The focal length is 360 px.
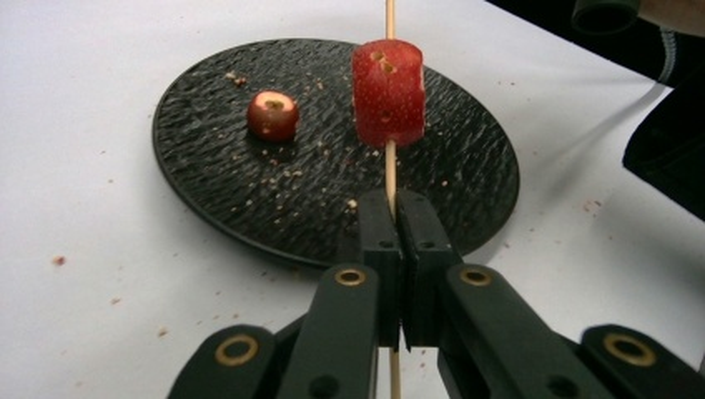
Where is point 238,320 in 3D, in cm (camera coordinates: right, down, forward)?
(-4.6, 4.9, 14.6)

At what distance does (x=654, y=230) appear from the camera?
0.230 metres

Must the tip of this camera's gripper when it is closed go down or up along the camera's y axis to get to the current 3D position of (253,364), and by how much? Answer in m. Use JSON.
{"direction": "down", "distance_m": 0.017}

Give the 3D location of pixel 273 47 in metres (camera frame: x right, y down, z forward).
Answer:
(-0.058, -0.112, 0.265)

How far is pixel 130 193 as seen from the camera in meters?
0.179

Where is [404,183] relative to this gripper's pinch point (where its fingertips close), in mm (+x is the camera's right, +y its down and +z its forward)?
(20, -16, 91)

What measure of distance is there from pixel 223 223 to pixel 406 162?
11.5 cm

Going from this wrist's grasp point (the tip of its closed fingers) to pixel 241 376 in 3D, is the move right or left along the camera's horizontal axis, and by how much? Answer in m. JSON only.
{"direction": "left", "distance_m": 0.026}

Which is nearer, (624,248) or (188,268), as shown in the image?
(188,268)

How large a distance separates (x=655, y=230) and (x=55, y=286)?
32.5 centimetres

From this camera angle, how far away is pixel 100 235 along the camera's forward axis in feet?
0.526

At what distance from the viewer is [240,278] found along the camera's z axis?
158mm

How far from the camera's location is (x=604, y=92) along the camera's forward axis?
364 mm

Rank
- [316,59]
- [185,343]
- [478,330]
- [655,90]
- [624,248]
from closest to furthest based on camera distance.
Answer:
[478,330]
[185,343]
[624,248]
[316,59]
[655,90]

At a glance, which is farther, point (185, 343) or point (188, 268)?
point (188, 268)

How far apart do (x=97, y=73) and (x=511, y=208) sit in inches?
10.79

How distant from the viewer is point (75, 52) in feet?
0.828

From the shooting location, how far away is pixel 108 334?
0.134 m

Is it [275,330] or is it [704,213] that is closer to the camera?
[275,330]

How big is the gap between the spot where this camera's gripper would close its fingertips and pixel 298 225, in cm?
6.1

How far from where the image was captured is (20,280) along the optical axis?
14.1 cm

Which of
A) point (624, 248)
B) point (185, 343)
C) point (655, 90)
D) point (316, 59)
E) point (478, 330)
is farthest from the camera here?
point (655, 90)

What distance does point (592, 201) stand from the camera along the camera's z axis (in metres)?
0.239

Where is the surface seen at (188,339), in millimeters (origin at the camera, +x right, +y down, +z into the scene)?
(-63, 54, 137)

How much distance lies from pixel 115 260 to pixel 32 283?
0.094 feet

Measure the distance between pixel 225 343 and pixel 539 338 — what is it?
4.9 cm

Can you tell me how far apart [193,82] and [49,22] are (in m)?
0.161
